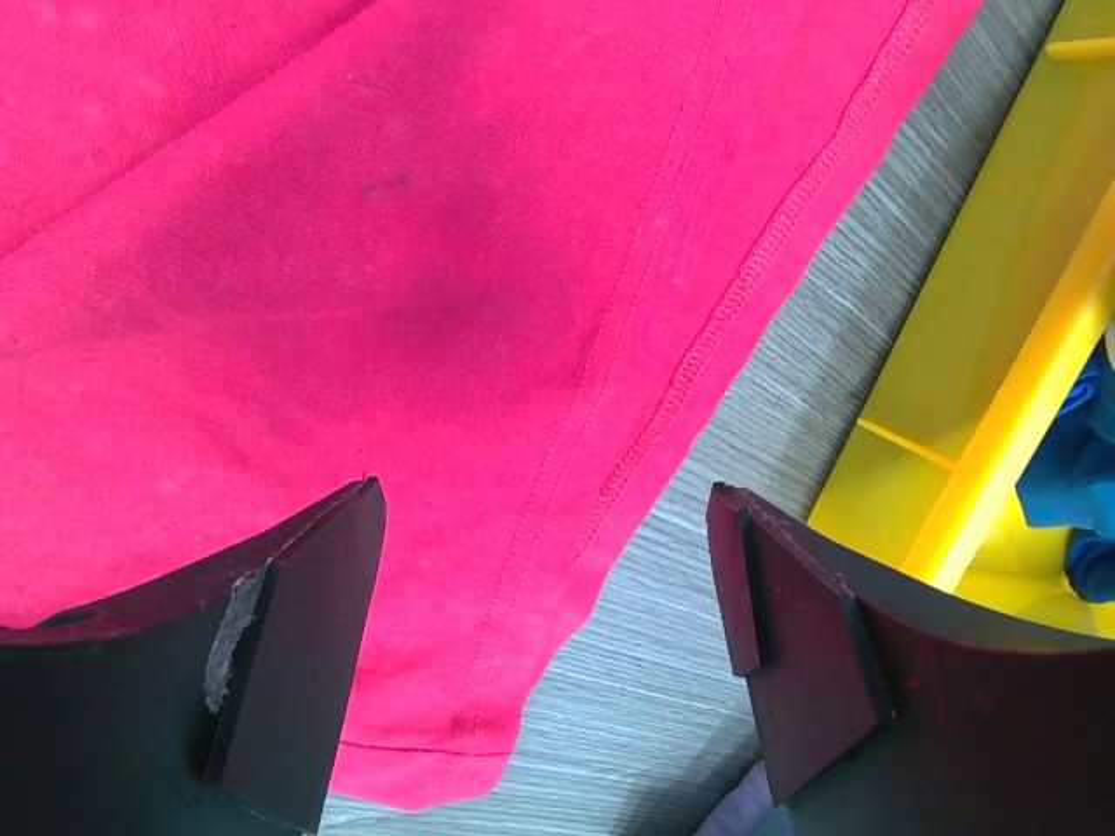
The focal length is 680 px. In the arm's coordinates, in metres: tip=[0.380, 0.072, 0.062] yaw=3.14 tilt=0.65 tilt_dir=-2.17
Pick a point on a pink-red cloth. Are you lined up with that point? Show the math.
Pink-red cloth: at (459, 251)
Where the gripper would land, going straight down: (486, 431)
Error right in the picture ~ -0.006 m
Error up in the picture ~ 0.048 m
Picture right, in the arm's axes = (cos(yaw), sin(yaw)) = (cos(3.14), sin(3.14)) = (-1.000, 0.002)
Picture up, in the arm's axes = (-sin(yaw), cos(yaw)) = (-0.002, -1.000)
Move = error right * picture right + error up * picture up = -0.006 * (-1.000, 0.002) + 0.048 * (-0.002, -1.000) = (0.006, -0.048) m
Goal = tip + move = (0.380, 0.072) + (0.006, -0.048) = (0.386, 0.024) m
Length of the move = sqrt(0.006**2 + (-0.048)**2) = 0.048 m
Lined up (within 0.02 m)? 0.048 >= 0.02, so no
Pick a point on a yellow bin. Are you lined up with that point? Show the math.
Yellow bin: at (1013, 312)
Where the gripper would land, going straight down: (486, 431)
Error right in the picture ~ 0.149 m
Error up in the picture ~ 0.030 m
Picture right, in the arm's axes = (cos(yaw), sin(yaw)) = (cos(3.14), sin(3.14)) = (-1.000, 0.002)
Picture up, in the arm's axes = (-sin(yaw), cos(yaw)) = (-0.002, -1.000)
Move = error right * picture right + error up * picture up = 0.149 * (-1.000, 0.002) + 0.030 * (-0.002, -1.000) = (-0.149, -0.030) m
Goal = tip + move = (0.380, 0.072) + (-0.149, -0.030) = (0.231, 0.042) m
Length of the move = sqrt((-0.149)**2 + (-0.030)**2) = 0.152 m
Lined up (within 0.02 m)? 0.152 >= 0.02, so no
